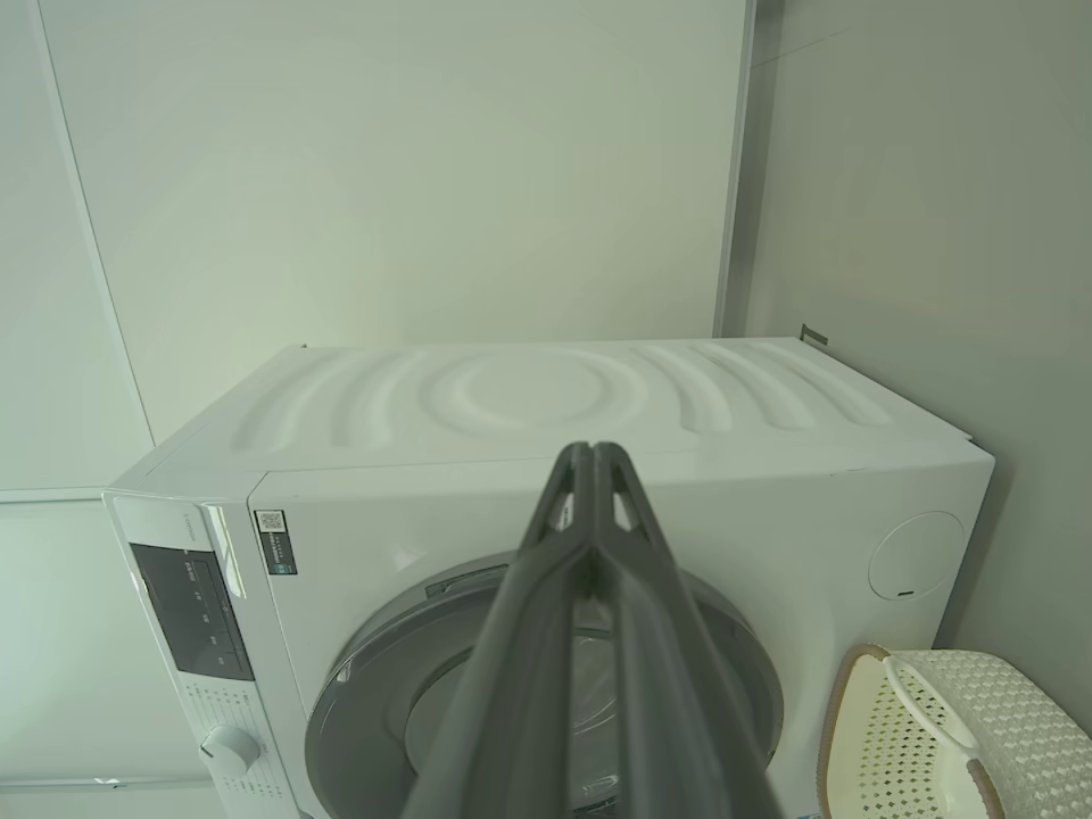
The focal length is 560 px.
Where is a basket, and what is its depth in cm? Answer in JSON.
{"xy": [950, 743], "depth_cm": 45.3}
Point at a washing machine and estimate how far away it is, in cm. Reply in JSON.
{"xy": [323, 513], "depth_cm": 46.6}
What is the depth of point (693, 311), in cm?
113.4
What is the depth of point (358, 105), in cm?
90.6
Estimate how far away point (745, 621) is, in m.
0.569
